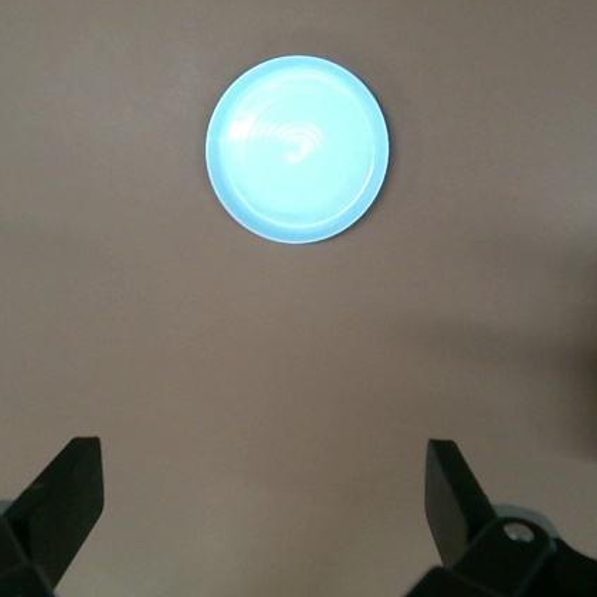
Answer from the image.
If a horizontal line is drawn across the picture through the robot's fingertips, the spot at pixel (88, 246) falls above it.
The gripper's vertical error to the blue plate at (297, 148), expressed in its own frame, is 144 millimeters up.
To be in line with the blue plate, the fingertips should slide 9 millimeters right.
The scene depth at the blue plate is 562 millimeters.
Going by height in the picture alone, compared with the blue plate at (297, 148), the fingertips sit lower.
